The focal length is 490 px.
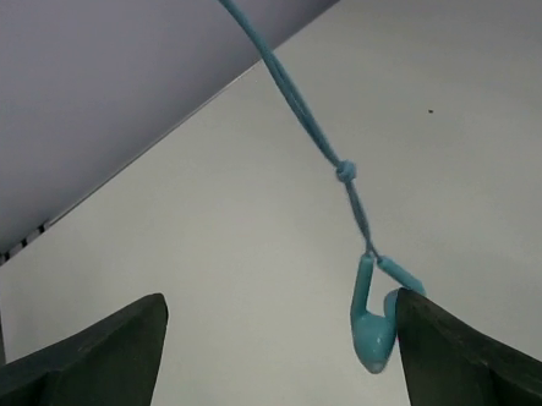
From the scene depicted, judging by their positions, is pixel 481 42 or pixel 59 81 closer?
pixel 481 42

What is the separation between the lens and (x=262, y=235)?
1.451ft

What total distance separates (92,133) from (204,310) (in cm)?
37.8

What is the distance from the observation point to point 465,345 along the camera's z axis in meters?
0.094

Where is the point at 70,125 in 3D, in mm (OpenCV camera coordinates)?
(-267, -103, 668)

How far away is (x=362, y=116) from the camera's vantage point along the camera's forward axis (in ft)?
1.602

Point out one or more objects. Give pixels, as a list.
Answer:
- thin blue cable (293, 95)

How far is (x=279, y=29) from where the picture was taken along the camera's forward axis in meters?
0.733

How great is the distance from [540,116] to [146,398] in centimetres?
38.1

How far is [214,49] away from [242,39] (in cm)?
4.5

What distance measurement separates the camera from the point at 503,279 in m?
0.310

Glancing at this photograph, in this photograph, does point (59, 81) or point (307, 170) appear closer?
point (307, 170)

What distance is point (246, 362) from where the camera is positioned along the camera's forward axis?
0.360 metres

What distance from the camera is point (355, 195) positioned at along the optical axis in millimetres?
414

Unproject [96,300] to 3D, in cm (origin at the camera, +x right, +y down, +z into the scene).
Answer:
(-17.7, 9.9, 49.1)

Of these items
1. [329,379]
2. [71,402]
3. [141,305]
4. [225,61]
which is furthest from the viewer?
[225,61]

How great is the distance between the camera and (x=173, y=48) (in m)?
0.679

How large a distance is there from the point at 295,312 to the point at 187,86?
445 millimetres
